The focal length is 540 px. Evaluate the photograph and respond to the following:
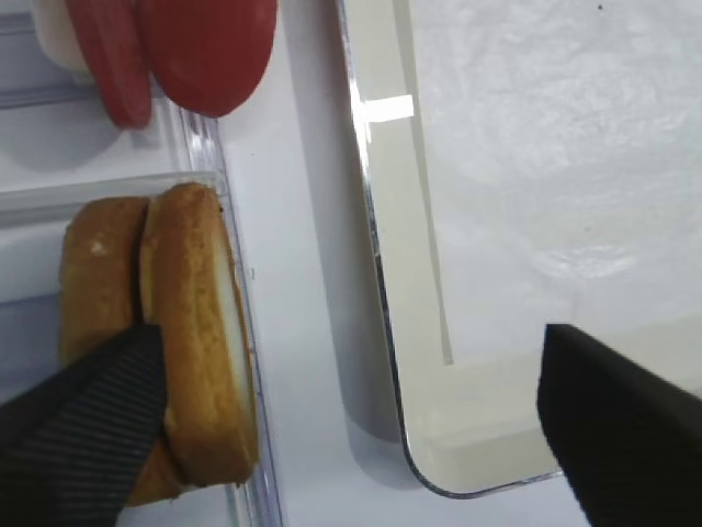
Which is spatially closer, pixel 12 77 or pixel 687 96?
pixel 12 77

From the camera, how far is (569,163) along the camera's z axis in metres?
0.258

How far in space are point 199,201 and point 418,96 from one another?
12.8 cm

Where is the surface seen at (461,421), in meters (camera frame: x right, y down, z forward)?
(0.052, 0.087, 0.257)

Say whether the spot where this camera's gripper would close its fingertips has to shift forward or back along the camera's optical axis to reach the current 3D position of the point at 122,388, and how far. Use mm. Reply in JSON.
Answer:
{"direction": "back", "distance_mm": 21}

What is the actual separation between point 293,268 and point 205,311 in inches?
4.12

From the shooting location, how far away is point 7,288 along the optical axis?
221mm

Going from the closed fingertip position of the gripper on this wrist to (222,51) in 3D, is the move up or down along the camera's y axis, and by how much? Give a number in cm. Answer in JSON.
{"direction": "up", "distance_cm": 8.9}

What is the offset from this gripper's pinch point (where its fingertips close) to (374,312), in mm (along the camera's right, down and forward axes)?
(9, 6, 127)

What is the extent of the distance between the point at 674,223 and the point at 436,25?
0.154m

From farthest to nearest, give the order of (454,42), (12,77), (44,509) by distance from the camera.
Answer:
(454,42)
(12,77)
(44,509)

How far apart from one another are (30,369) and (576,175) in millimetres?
257

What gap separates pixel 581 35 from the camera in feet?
0.834

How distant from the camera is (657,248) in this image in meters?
0.270

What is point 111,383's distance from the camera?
0.096 m

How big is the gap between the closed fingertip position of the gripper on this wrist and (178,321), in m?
0.047

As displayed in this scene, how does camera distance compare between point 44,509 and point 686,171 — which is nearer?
point 44,509

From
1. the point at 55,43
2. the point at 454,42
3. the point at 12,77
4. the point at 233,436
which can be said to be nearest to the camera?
the point at 233,436

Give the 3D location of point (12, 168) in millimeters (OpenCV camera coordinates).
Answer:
(-137, -28, 218)

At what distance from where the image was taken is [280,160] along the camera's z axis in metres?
0.237

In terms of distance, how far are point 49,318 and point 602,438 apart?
0.213 metres

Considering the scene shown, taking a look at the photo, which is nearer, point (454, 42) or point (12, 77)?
point (12, 77)

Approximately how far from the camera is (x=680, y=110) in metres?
0.266

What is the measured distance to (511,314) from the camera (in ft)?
0.847

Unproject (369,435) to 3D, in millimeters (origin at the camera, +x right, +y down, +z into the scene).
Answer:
(8, 92, 252)

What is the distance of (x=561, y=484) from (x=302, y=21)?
253 mm

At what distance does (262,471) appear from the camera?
243 mm
